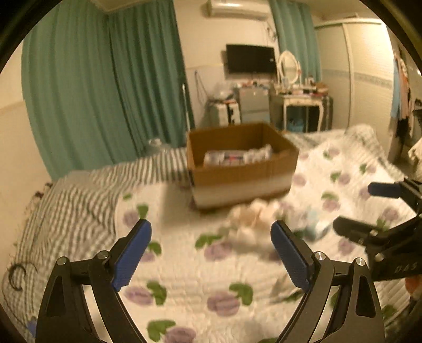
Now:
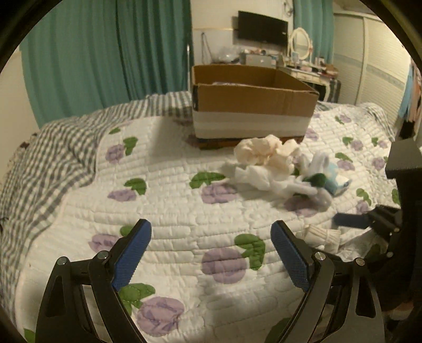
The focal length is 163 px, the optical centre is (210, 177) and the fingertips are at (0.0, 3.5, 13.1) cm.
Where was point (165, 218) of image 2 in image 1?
[178, 274]
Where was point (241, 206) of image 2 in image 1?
[235, 260]
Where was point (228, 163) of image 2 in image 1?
[224, 227]
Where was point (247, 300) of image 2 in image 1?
[240, 326]
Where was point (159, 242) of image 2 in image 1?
[176, 291]
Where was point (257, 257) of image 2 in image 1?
[247, 297]
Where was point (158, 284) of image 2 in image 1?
[177, 319]
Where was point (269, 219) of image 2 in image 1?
[255, 269]
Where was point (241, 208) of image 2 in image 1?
[234, 262]
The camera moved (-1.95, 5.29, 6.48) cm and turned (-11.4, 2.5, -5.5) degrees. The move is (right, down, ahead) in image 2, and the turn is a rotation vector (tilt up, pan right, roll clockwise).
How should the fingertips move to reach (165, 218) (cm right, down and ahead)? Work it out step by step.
Same point in image 1: (178, 274)
Lens distortion: too large to triangulate
Depth ≈ 17.3 cm
Right of the camera ≈ -5.0 cm
Down from the camera ≈ 4.5 cm
From the fingertips = (right, down, depth) − fingertips = (-5.0, 4.5, 17.3) − (0.0, 3.5, 13.1) = (-5.0, 1.0, 4.2) cm
Between the fingers? no
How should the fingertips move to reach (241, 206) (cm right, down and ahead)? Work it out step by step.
Same point in image 1: (235, 260)
Lens distortion: too large to triangulate
Depth ≈ 20.0 cm
Right of the camera = (x − centre x) × depth ÷ focal length = (241 − 210) × 20.0 ÷ 163 = 3.8 cm
Down from the camera = (y − centre y) × depth ÷ focal length = (206 − 177) × 20.0 ÷ 163 = 3.6 cm
From the fingertips = (right, down, depth) − fingertips = (3.8, 3.6, 20.0) − (0.0, 3.5, 13.1) = (3.8, 0.1, 6.9) cm
Between the fingers? no
